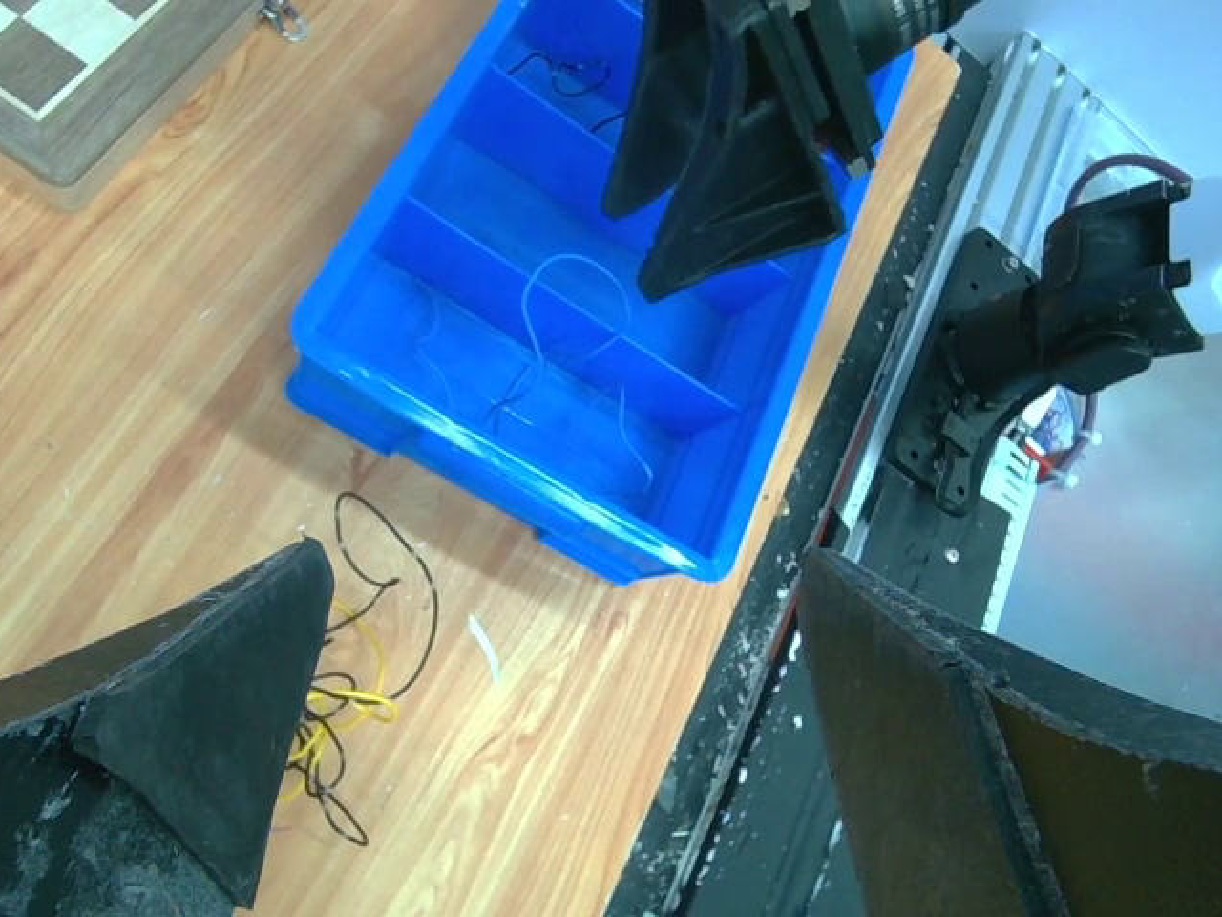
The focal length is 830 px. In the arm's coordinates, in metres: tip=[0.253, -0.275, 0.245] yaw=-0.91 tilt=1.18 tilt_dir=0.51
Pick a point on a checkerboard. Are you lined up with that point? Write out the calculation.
Checkerboard: pixel (25, 46)
Going straight down, the gripper lands at: (372, 636)
Offset right in the picture ~ -0.162 m
Offset up in the picture ~ 0.230 m
Picture right, in the arm's axes = (cos(yaw), sin(yaw)) = (cos(-0.91), sin(-0.91)) = (0.614, -0.790)
Picture up, in the arm's axes = (-sin(yaw), cos(yaw)) = (0.790, 0.614)
Move = offset right * picture right + offset up * picture up = -0.162 * (0.614, -0.790) + 0.230 * (0.790, 0.614) = (0.082, 0.269) m
New position = tip + move = (0.253, -0.275) + (0.082, 0.269) = (0.335, -0.006) m
Length of the move = sqrt(0.082**2 + 0.269**2) = 0.281 m
Lined up (within 0.02 m)? 0.281 >= 0.02, so no
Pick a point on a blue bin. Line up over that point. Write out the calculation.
Blue bin: pixel (583, 400)
Going straight down, the gripper lands at: (372, 636)
Offset right in the picture ~ 0.098 m
Offset up in the picture ~ 0.121 m
Picture right, in the arm's axes = (cos(yaw), sin(yaw)) = (cos(-0.91), sin(-0.91)) = (0.614, -0.790)
Picture up, in the arm's axes = (-sin(yaw), cos(yaw)) = (0.790, 0.614)
Move = offset right * picture right + offset up * picture up = 0.098 * (0.614, -0.790) + 0.121 * (0.790, 0.614) = (0.156, -0.003) m
New position = tip + move = (0.253, -0.275) + (0.156, -0.003) = (0.409, -0.278) m
Length of the move = sqrt(0.156**2 + (-0.003)**2) = 0.156 m
Lined up before the move (within 0.02 m)? 0.156 >= 0.02, so no
